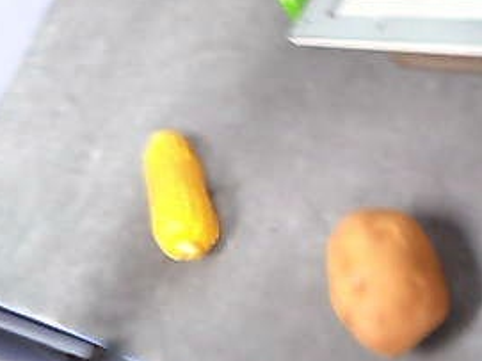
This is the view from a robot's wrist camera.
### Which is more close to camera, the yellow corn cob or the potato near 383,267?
potato

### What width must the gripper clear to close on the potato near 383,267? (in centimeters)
6

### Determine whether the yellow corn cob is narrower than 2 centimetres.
No.

